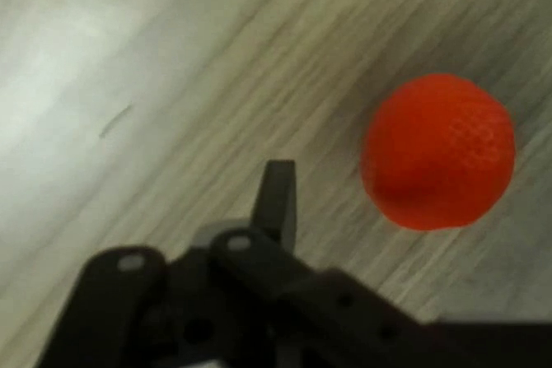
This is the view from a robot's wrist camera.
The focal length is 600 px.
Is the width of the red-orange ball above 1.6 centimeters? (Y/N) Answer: Y
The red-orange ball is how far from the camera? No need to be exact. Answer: Somewhere near 16 centimeters.
